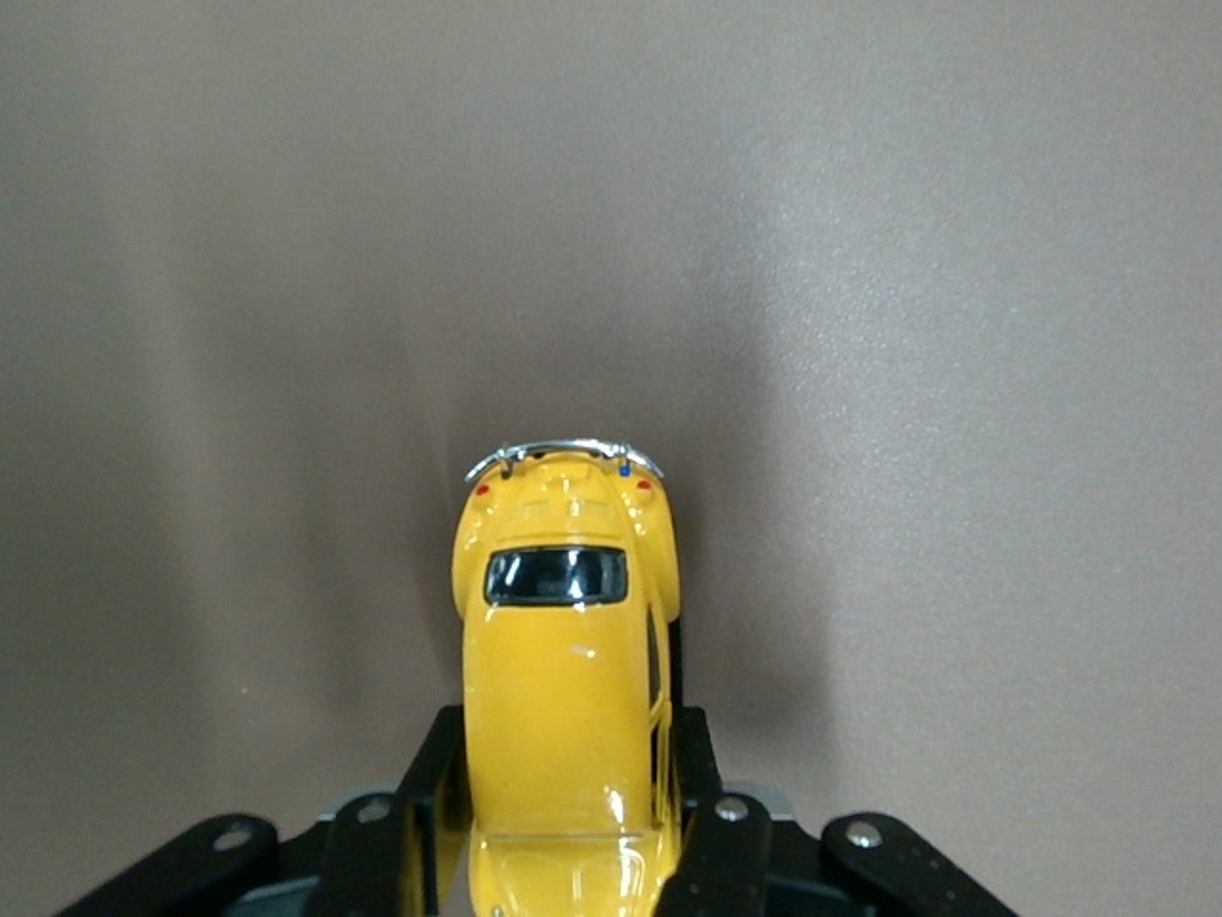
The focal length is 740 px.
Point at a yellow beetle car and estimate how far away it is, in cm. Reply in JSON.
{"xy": [566, 568], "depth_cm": 12.6}
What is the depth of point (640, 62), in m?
0.149
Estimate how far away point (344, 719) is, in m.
0.171
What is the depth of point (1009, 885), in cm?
16.2
